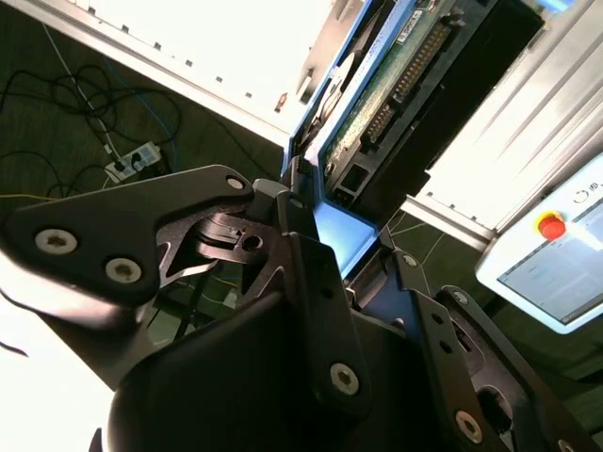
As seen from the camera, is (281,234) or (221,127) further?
(221,127)

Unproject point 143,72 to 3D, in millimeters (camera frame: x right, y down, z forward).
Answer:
(-193, -187, 455)

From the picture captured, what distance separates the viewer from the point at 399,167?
0.124m

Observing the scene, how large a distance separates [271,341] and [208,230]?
0.145 ft

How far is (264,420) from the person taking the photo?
60 millimetres

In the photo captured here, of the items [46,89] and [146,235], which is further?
[46,89]

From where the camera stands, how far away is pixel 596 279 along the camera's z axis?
541 millimetres

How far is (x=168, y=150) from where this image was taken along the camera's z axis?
141.8 centimetres

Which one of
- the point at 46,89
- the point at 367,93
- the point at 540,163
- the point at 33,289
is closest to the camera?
the point at 33,289

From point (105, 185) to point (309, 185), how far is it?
157.7 centimetres

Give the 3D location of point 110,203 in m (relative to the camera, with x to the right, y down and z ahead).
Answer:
(-0.041, -0.004, 0.080)

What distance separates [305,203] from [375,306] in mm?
40

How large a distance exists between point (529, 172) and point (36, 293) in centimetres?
56.7

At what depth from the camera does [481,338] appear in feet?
0.361

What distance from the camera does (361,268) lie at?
0.139 metres

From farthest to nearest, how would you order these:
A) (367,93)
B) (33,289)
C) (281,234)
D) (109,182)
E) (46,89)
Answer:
1. (109,182)
2. (46,89)
3. (367,93)
4. (281,234)
5. (33,289)

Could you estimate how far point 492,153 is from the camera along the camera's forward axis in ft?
1.600

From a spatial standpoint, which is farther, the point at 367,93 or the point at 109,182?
the point at 109,182

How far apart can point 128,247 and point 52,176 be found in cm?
172.7

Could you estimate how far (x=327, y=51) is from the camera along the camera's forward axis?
42.6 centimetres

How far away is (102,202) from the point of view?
79 millimetres

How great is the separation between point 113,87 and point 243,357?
4.877 feet

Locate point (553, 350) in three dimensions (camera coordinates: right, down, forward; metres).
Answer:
(1.265, 0.634, 1.842)
